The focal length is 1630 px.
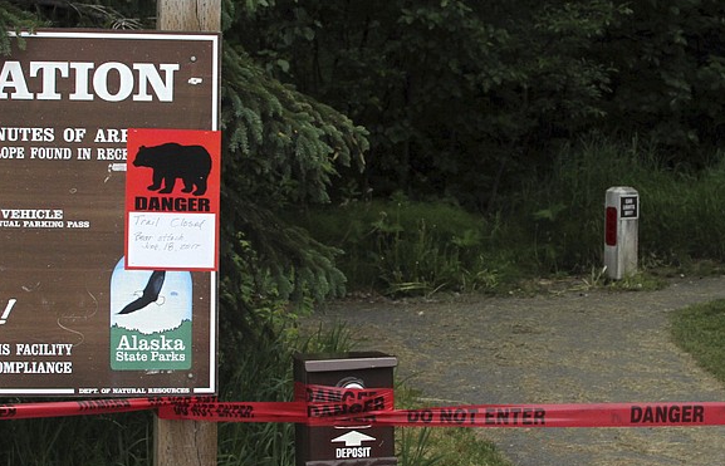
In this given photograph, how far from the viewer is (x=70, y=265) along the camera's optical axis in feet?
17.2

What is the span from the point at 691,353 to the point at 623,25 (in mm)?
6751

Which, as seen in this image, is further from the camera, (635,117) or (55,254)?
(635,117)

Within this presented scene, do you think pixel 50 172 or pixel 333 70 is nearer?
pixel 50 172

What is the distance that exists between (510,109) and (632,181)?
1599mm

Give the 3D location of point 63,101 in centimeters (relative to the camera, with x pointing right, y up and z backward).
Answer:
(-95, 42, -523)

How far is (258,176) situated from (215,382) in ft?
5.02

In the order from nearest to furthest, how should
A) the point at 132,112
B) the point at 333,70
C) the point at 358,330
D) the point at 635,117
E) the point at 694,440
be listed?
the point at 132,112 → the point at 694,440 → the point at 358,330 → the point at 333,70 → the point at 635,117

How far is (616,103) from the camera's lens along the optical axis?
16.9 metres

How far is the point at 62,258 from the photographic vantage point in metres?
5.24

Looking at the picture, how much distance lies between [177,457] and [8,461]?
838mm

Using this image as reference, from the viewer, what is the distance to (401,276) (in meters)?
13.4

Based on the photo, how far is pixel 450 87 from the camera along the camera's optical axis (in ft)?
47.7

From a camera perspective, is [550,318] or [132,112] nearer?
[132,112]

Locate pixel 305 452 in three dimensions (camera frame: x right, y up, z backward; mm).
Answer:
(-173, -673, -5008)

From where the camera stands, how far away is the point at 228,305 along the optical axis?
21.1ft

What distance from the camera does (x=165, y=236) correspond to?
523cm

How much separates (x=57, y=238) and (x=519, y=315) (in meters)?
7.27

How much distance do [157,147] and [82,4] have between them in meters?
0.92

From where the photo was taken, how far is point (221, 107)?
577 cm

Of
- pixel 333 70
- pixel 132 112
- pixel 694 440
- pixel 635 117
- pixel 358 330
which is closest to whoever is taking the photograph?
pixel 132 112

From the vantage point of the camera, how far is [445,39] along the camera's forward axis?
14.2m

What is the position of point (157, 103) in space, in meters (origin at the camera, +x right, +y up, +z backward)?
(-0.65, 0.41, -5.23)
